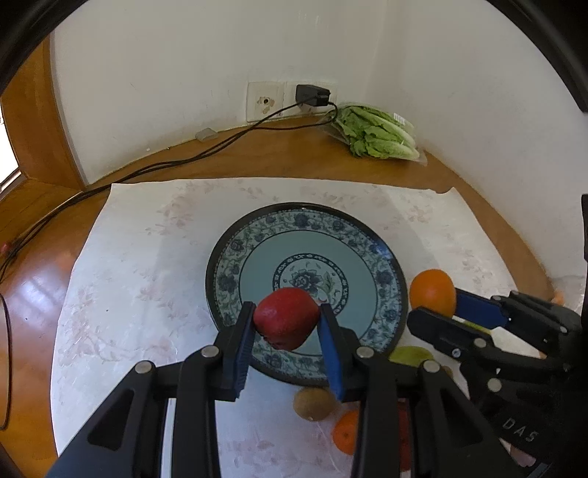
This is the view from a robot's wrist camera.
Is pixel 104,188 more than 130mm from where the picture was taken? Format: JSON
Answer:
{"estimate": true}
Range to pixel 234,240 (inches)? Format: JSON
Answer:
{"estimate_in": 7.9}
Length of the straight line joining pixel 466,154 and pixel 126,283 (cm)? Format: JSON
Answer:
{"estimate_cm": 72.0}
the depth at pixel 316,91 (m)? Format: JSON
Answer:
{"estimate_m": 0.365}
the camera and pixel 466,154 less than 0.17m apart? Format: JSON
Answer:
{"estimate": false}
